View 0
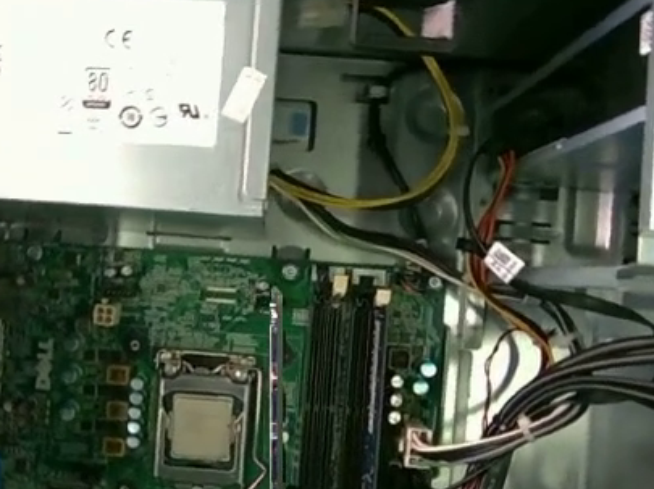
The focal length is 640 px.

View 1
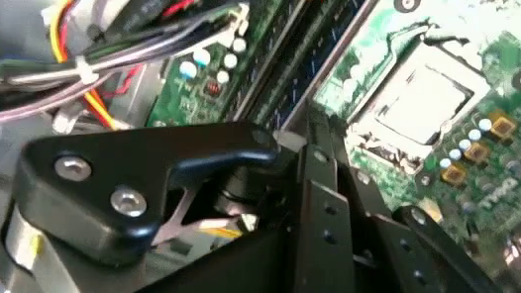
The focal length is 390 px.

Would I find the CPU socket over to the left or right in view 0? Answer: left
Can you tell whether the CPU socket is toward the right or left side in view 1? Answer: right
